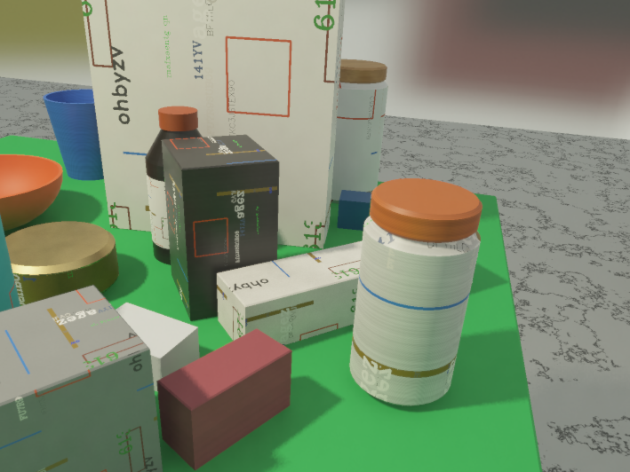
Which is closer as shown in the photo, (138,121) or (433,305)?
(433,305)

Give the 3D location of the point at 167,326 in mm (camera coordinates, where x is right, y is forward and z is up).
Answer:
(-89, 324, -55)

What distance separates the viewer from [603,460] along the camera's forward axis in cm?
133.7

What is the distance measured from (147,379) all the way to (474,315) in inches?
10.12

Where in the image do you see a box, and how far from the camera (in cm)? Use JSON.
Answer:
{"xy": [218, 213], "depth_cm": 34.9}

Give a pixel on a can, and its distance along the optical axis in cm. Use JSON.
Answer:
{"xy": [61, 259], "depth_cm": 37.4}

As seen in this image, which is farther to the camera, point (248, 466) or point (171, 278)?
point (171, 278)

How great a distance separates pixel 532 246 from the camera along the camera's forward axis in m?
2.471

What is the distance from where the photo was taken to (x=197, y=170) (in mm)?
332

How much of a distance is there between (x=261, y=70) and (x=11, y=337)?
0.282m

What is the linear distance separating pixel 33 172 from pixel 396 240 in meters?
0.436

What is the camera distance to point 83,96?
0.642 m

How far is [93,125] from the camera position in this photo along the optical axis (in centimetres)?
58.9

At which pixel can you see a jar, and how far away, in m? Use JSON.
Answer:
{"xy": [413, 288], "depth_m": 0.271}

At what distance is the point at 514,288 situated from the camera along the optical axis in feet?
6.900

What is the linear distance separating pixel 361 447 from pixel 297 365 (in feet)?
0.241

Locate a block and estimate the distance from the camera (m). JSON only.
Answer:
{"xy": [353, 209], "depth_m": 0.524}

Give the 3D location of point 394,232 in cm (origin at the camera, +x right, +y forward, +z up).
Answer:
(3.9, 26.7, 0.2)

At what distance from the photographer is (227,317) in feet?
1.175

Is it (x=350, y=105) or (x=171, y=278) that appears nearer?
(x=171, y=278)

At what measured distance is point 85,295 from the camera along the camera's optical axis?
0.258m
